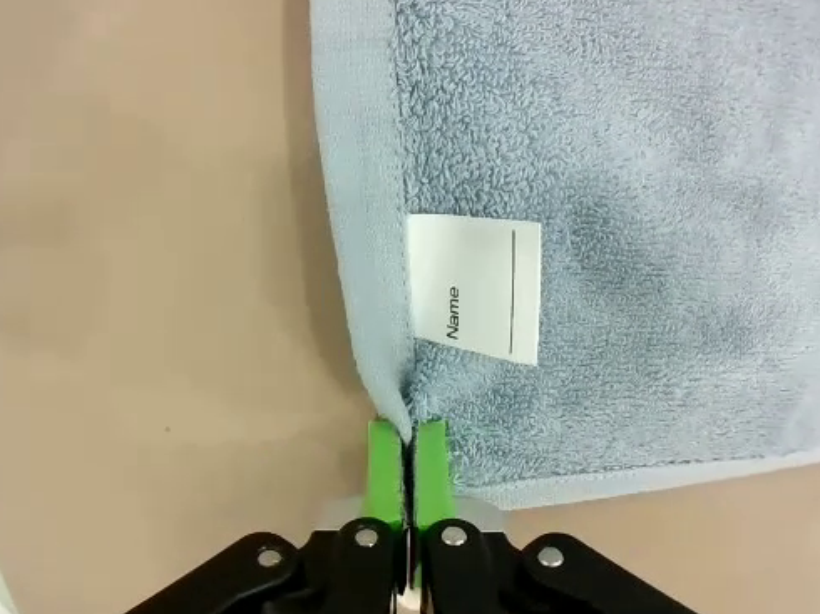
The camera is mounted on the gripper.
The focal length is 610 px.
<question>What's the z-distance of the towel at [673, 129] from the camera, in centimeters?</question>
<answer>Approx. 13.6 centimeters.</answer>
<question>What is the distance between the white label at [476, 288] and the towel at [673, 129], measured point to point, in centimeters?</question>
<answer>Approx. 6.4 centimeters.</answer>
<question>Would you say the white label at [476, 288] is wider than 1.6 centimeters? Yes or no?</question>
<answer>Yes.</answer>
